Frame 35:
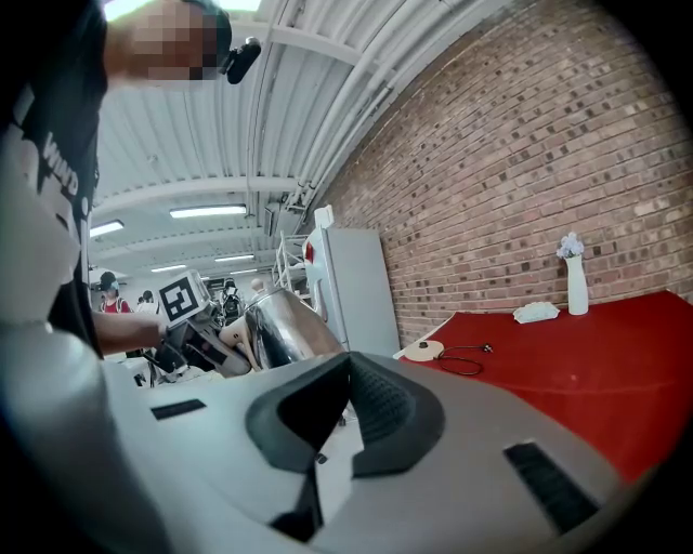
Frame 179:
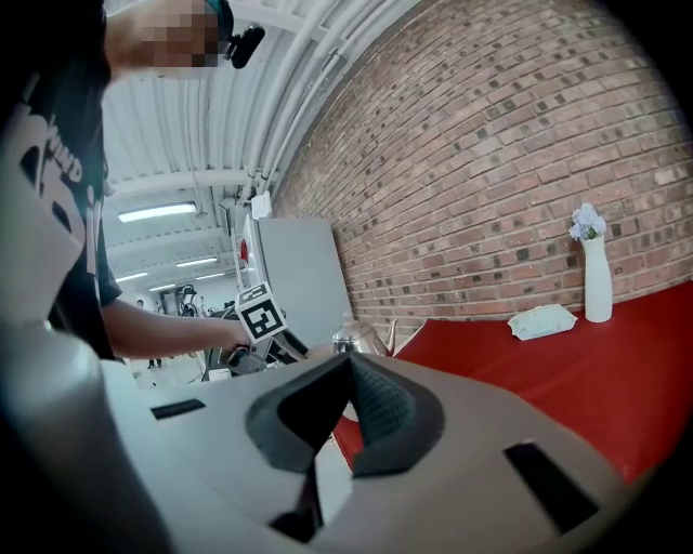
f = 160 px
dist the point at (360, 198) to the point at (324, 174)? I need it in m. 0.49
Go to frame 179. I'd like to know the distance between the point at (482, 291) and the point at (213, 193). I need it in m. 3.44
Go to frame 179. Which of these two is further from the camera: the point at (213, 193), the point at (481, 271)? point at (213, 193)
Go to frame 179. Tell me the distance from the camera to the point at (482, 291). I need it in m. 0.54
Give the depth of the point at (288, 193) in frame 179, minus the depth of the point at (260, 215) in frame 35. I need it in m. -1.41
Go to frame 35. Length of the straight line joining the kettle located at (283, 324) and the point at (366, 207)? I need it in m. 1.56
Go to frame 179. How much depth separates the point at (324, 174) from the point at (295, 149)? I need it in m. 0.31
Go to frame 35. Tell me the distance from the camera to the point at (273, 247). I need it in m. 4.19
